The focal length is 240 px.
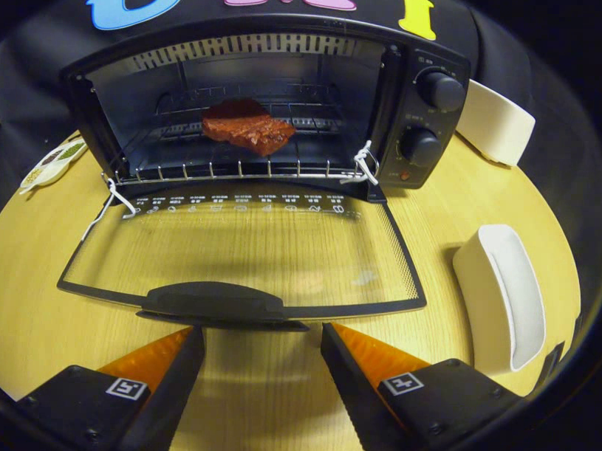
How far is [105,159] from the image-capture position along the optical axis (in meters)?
0.163

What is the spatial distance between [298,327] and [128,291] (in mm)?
140

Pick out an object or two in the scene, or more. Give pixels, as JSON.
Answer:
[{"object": "glass door", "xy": [244, 241]}, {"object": "door handle", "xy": [212, 302]}]

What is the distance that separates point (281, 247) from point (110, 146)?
0.633 ft

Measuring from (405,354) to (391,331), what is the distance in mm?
57

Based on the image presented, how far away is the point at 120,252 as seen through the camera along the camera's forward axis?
0.179m

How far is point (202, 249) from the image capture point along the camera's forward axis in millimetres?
190

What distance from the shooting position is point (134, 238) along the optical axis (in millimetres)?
192

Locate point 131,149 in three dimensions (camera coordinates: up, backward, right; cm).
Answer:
(9.4, -19.4, -17.0)

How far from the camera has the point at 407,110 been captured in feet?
0.496

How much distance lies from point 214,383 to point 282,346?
55mm

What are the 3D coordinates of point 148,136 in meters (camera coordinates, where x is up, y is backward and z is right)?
(0.119, -0.216, -0.167)

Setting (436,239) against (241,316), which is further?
(436,239)

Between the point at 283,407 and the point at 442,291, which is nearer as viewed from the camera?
the point at 283,407

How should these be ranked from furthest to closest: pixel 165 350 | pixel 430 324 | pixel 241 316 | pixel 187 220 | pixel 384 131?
pixel 187 220 → pixel 384 131 → pixel 430 324 → pixel 241 316 → pixel 165 350

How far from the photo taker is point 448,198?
26.3 centimetres

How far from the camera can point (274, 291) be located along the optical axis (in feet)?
0.550

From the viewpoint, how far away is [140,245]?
0.613 feet
